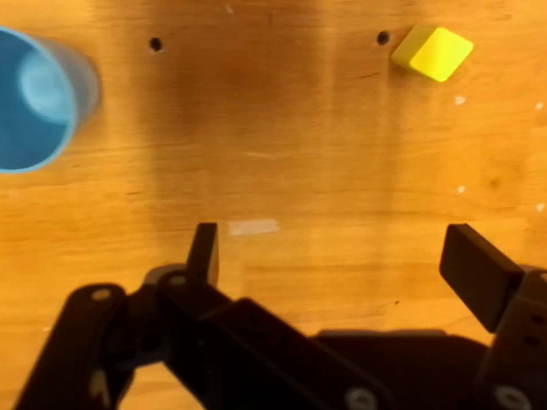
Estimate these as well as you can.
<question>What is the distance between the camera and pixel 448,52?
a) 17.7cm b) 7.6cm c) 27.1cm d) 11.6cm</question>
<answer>c</answer>
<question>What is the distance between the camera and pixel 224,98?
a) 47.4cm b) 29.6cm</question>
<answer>b</answer>
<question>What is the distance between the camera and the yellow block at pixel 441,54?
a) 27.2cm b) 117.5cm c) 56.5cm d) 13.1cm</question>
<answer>a</answer>
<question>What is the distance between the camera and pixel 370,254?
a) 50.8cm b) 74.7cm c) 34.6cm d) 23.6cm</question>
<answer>c</answer>
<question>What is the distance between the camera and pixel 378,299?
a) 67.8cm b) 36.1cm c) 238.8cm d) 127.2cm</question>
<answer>b</answer>
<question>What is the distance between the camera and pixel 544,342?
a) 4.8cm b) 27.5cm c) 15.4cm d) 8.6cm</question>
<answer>d</answer>
